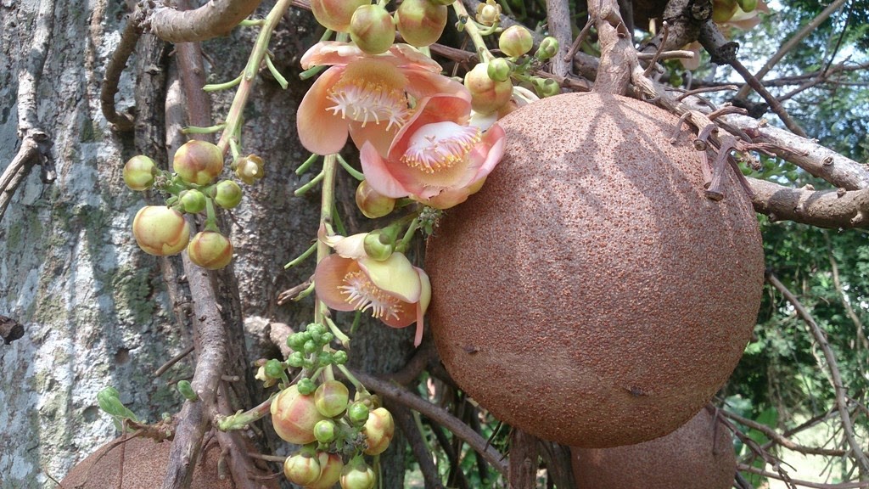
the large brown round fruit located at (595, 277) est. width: 17 cm.
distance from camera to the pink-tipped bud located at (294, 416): 50 cm.
